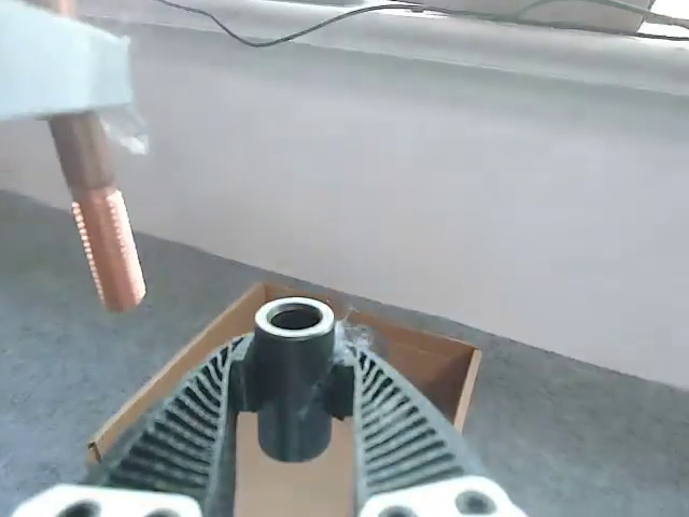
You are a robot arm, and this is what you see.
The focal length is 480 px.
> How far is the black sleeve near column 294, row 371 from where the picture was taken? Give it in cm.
10.3
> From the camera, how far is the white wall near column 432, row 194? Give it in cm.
42.9
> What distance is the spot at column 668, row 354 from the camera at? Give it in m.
0.406
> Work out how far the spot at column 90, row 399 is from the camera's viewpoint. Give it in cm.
38.3
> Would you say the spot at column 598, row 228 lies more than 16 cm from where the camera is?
yes
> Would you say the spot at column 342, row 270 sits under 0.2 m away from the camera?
no
